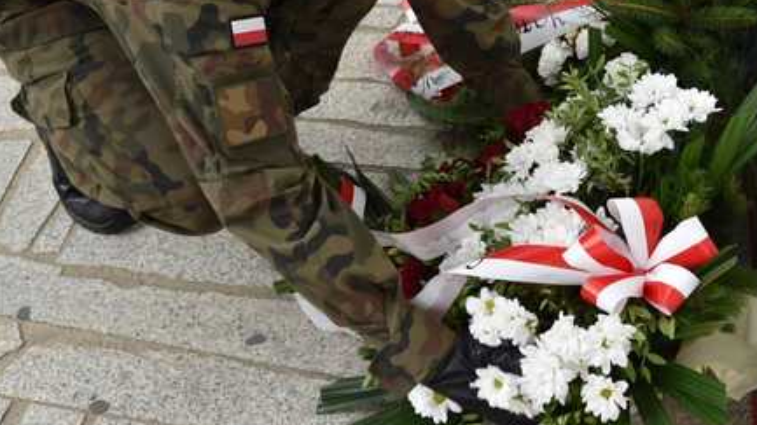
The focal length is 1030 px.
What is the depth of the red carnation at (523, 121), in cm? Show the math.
Endpoints: (504, 136), (544, 100)
True size ≈ 11.4 cm
Size in pixels = sqrt((544 - 504)^2 + (136 - 100)^2) = 54 px
Distance from the camera = focal length * true size / size in pixels = 1030 * 11.4 / 54 = 217.4 cm
